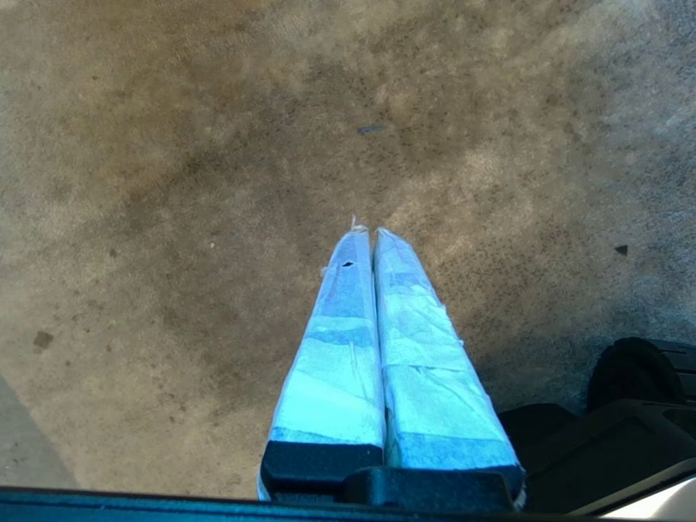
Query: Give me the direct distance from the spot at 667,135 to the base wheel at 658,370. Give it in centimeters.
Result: 23.1
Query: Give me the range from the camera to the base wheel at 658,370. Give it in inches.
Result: 17.5
